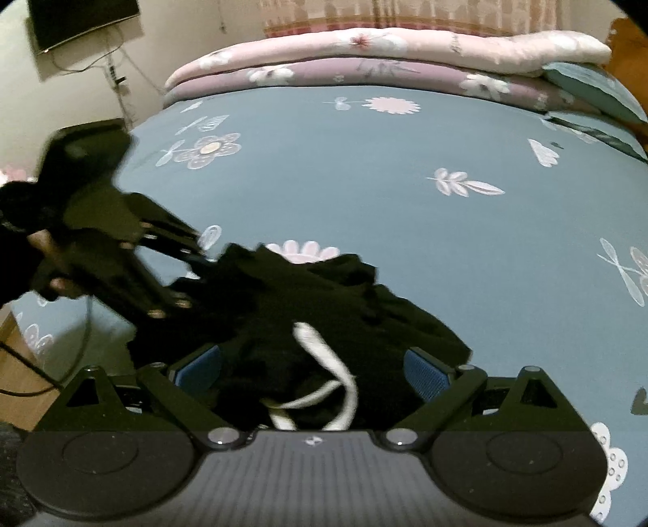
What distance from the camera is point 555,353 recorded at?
0.227 m

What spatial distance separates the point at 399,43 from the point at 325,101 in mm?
346

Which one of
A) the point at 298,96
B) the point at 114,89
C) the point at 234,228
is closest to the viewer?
the point at 234,228

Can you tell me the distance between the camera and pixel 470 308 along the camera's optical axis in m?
0.279

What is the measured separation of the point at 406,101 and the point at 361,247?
23.31 inches

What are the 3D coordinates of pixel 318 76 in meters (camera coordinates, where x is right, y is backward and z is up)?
(0.004, -0.884, 0.710)

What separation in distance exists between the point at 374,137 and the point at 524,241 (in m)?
0.357

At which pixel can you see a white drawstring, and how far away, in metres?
[348, 387], 0.170 metres

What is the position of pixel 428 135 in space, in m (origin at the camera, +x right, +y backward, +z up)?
(0.226, -0.535, 0.294)

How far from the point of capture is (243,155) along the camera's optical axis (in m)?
0.566

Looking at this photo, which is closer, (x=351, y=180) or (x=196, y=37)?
(x=351, y=180)

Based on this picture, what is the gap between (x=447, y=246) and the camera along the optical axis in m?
0.337

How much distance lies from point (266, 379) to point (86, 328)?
32.6 cm

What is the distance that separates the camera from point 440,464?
1.79 inches

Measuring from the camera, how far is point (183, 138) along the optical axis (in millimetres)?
727

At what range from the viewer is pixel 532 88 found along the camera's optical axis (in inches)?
24.23

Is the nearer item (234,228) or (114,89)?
(234,228)

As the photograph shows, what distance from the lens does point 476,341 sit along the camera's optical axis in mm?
256
